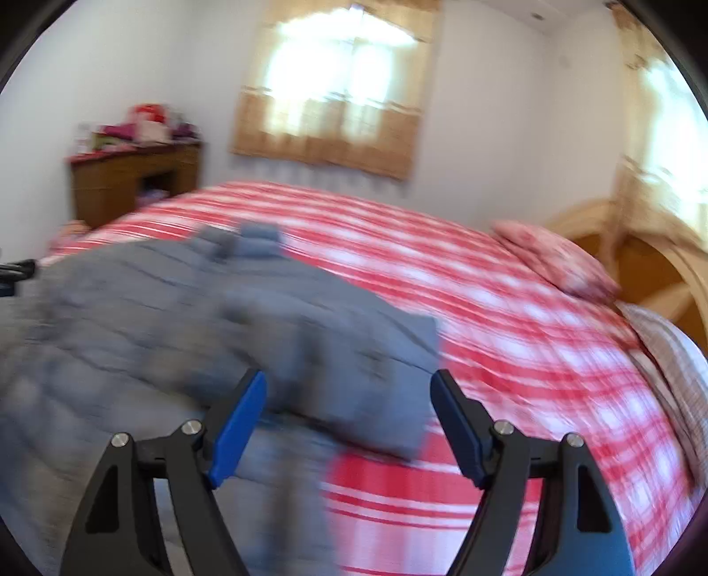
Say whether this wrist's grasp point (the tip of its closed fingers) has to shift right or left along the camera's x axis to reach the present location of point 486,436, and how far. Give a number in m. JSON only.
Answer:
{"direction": "right", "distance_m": 0.041}

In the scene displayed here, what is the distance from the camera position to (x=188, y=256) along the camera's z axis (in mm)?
401

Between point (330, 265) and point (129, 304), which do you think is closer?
point (129, 304)

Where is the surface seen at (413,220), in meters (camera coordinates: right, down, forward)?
(0.287, -0.344, 1.065)

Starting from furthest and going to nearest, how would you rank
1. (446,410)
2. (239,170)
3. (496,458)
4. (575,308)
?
(239,170) > (575,308) > (446,410) > (496,458)

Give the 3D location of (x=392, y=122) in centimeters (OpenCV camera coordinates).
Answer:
(36.1, -136.1, 169.4)

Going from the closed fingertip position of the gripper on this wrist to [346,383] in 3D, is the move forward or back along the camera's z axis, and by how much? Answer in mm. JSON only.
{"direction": "forward", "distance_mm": 78}

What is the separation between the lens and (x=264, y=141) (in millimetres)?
1841

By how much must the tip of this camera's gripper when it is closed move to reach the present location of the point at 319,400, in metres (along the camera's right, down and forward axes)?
(-0.020, 0.038, 0.072)

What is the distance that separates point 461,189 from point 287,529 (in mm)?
2293

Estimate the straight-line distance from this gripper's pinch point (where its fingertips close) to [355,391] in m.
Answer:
0.085

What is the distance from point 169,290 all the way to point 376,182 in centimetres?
197.9

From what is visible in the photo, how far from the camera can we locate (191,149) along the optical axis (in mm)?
1743

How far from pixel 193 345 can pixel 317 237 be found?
18.42 inches

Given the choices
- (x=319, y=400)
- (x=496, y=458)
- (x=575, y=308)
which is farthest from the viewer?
(x=575, y=308)

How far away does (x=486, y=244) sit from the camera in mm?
1028

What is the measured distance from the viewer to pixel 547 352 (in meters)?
0.409

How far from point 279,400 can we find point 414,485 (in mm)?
138

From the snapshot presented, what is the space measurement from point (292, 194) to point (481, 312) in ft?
3.041

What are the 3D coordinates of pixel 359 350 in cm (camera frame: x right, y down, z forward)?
(1.3, 3.8, 22.4)

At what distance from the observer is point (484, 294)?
56.4 cm

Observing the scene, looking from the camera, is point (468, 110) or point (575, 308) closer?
point (575, 308)

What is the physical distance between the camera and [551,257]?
0.808 m

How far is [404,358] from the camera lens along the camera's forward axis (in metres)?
0.237

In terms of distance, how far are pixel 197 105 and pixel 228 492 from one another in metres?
2.777

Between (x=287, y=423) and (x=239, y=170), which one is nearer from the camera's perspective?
(x=287, y=423)

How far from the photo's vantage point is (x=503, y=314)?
501mm
